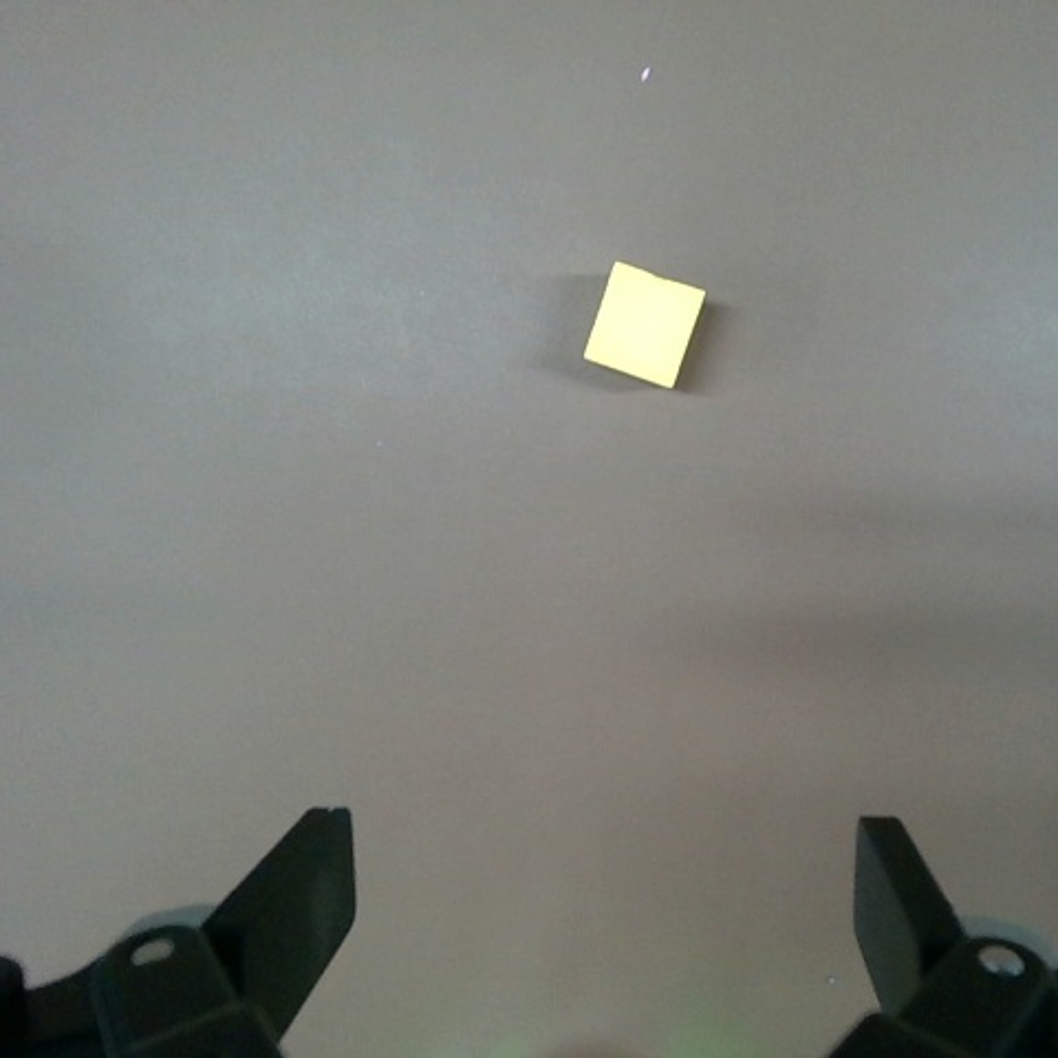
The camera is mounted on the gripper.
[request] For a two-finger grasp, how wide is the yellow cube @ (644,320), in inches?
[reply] 2.3 in.
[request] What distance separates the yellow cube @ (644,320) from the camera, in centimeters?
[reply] 53.1 cm.
